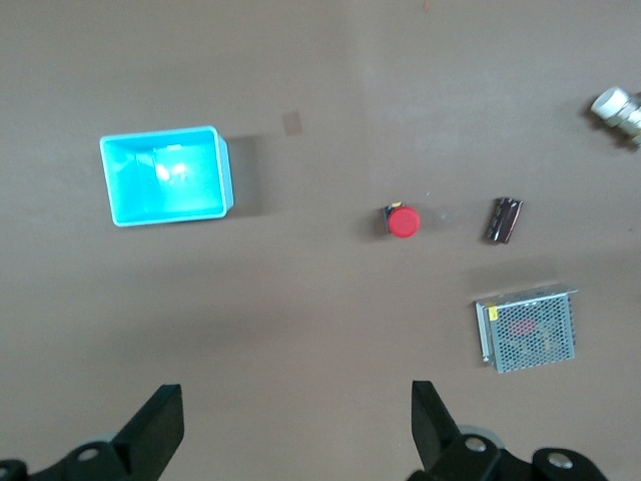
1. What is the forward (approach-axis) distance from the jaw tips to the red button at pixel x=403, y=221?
Approximately 31.5 cm.
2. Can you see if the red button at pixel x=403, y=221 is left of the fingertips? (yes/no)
No.
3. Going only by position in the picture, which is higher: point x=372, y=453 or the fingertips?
The fingertips.
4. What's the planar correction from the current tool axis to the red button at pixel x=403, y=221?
Right by 10.6 cm, up by 6.3 cm.
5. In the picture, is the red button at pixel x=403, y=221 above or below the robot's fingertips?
Above.
